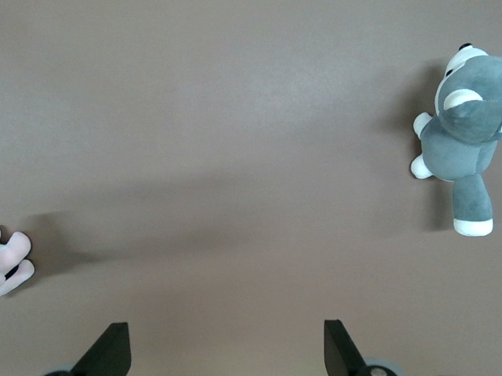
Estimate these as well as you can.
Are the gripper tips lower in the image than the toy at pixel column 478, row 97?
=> Yes
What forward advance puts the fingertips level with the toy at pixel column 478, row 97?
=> 26.6cm
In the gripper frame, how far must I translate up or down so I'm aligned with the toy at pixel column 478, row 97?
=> Up: 16.6cm
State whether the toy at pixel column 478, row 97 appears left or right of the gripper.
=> Right
